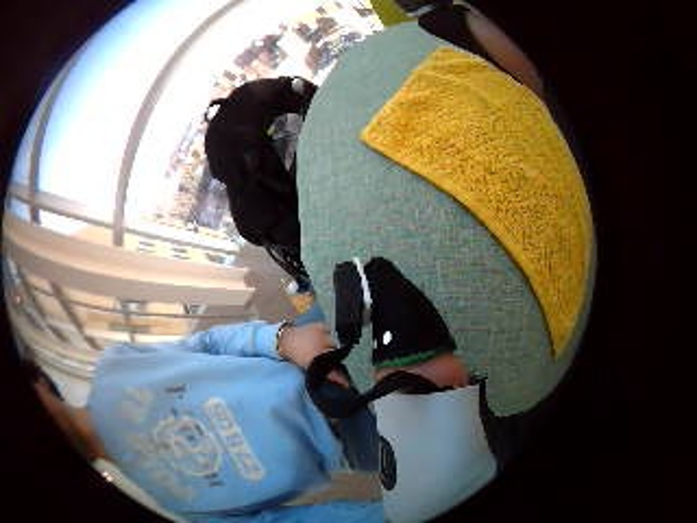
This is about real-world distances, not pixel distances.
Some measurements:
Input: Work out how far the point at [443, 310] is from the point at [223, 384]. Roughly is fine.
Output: 31 centimeters
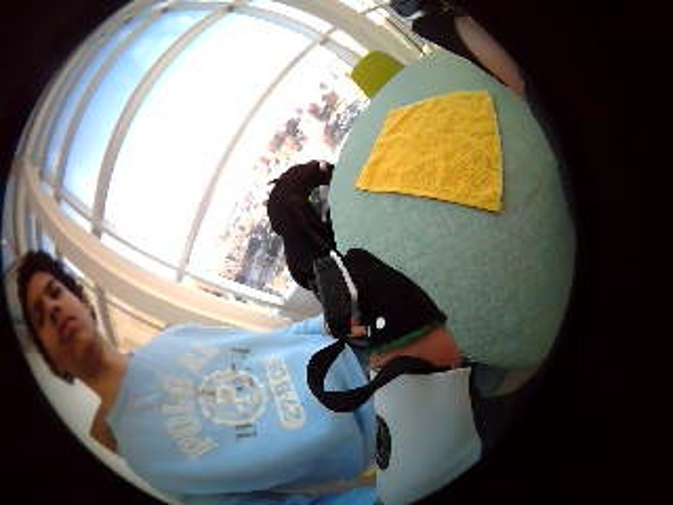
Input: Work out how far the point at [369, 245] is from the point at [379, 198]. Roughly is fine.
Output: 9 centimeters
